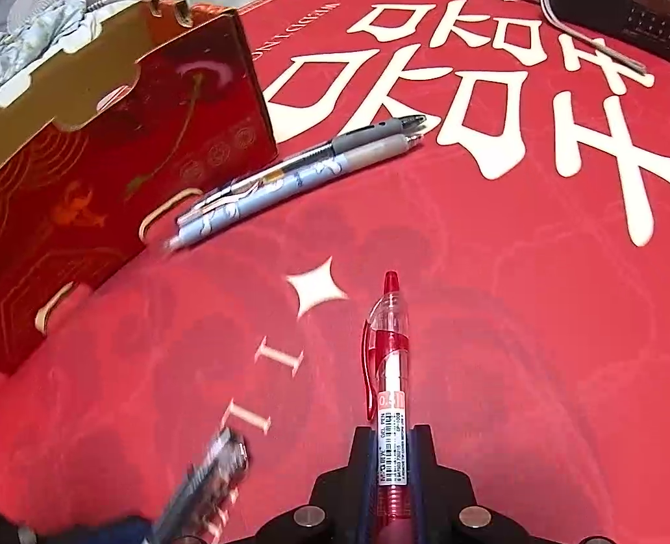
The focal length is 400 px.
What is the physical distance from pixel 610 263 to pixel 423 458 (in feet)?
0.398

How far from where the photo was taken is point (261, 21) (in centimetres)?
38.6

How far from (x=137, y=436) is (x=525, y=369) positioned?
15.2 centimetres

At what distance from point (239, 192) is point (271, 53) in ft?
0.655

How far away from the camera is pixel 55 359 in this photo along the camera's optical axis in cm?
16.9

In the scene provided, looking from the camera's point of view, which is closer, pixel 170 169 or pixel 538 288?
pixel 538 288

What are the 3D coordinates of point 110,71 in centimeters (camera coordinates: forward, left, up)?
(30.5, 21.8, 19.8)

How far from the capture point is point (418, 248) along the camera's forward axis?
0.535ft

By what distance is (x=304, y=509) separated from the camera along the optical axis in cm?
7.5

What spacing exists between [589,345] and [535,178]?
9.1 cm

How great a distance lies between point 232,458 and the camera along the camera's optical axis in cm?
12.4

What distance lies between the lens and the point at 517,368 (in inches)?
4.98

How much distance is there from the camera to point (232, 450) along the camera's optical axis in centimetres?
12.5

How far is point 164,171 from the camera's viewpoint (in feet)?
0.576

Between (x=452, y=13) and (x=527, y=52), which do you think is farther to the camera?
(x=452, y=13)

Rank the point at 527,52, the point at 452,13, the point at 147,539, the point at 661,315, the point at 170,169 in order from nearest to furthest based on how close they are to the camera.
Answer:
1. the point at 147,539
2. the point at 661,315
3. the point at 170,169
4. the point at 527,52
5. the point at 452,13

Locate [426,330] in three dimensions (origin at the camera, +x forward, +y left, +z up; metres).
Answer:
(0.141, -0.033, -0.021)

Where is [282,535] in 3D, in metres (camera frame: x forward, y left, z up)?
(0.066, 0.012, -0.051)

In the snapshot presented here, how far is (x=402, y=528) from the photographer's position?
0.093 m

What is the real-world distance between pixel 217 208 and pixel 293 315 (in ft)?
0.230

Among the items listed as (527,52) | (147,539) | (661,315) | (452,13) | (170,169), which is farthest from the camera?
(452,13)

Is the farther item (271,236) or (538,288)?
(271,236)

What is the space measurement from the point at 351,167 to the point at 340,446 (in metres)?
0.129
